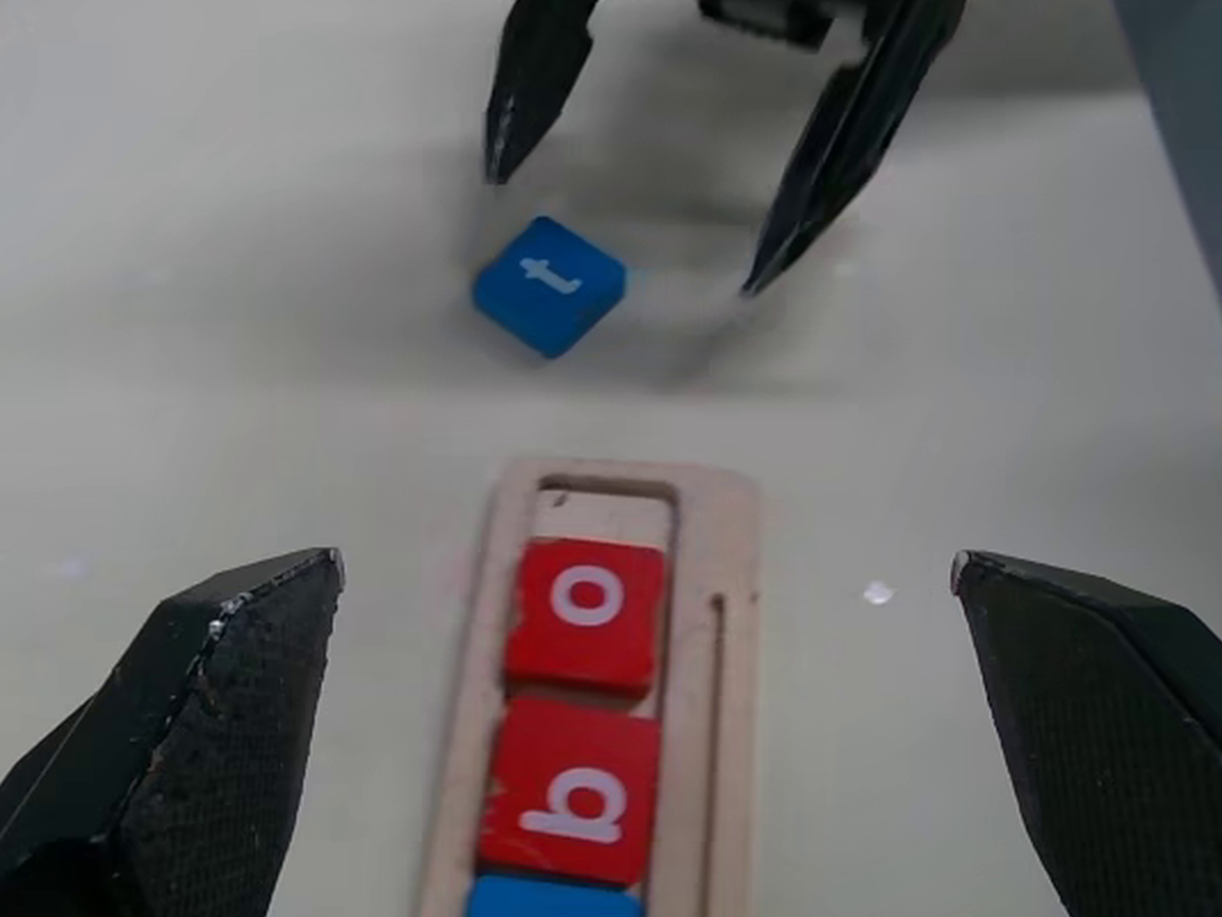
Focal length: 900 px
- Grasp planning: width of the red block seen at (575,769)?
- 1.2 in
